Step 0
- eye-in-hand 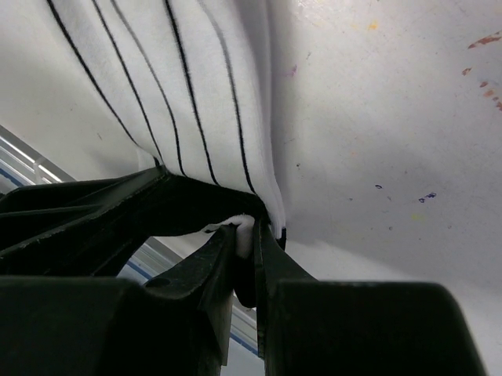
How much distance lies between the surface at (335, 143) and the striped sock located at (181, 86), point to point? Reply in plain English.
Estimated: 5.8 centimeters.

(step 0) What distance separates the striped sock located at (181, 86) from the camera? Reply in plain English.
The depth is 10.8 centimeters.

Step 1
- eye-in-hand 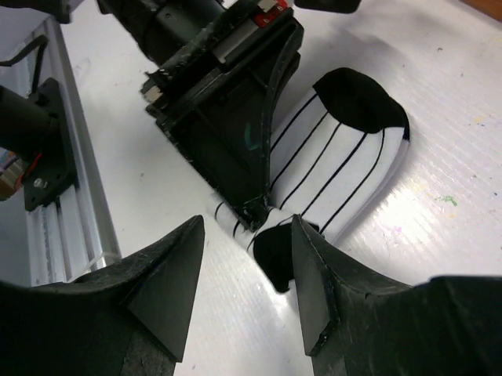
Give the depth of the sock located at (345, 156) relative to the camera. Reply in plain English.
Roughly 18.5 centimeters.

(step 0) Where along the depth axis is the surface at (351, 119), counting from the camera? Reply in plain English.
Maybe 9.9 centimeters.

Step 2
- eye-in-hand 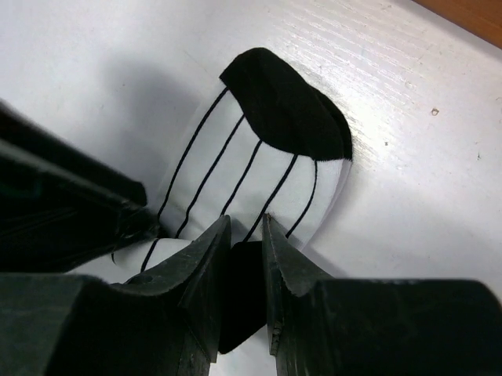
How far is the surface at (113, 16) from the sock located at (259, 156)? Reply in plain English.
Around 13.8 centimeters, point to point.

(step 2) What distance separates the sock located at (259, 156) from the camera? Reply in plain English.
Roughly 14.4 centimeters from the viewpoint.

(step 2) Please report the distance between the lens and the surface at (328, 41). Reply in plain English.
Looks like 14.1 centimeters.

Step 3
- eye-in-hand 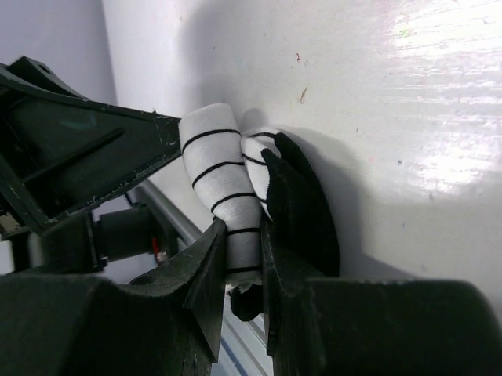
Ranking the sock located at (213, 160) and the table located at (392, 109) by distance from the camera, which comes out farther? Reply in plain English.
Probably the sock.

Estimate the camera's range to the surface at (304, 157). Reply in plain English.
Approximately 11.3 centimeters.

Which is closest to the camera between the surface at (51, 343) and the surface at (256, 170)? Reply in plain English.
That's the surface at (51, 343).

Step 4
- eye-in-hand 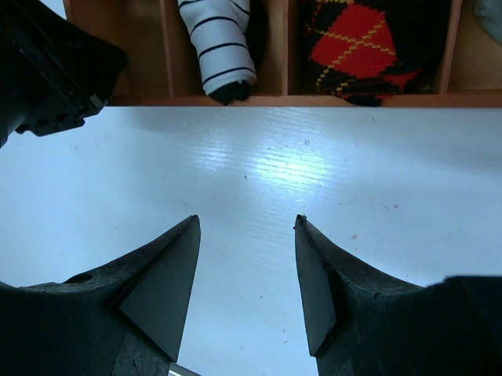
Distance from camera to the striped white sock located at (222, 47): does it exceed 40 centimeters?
No

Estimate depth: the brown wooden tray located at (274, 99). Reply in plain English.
18.7 centimeters, roughly.

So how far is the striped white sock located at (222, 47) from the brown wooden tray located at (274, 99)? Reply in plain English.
approx 4.3 centimeters

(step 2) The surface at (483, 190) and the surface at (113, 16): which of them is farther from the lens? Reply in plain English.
the surface at (113, 16)

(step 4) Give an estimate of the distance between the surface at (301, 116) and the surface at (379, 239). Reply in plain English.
11.3 centimeters or so.

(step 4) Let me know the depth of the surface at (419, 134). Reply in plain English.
About 20.5 centimeters.

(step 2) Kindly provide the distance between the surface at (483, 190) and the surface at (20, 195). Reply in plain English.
Estimated: 16.9 centimeters.

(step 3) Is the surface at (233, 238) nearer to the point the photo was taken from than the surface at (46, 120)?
Yes

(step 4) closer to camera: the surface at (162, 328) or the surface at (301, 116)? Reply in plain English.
The surface at (162, 328) sits closer.

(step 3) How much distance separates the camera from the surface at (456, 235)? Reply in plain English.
About 7.3 centimeters.

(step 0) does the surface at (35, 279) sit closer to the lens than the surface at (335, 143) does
Yes

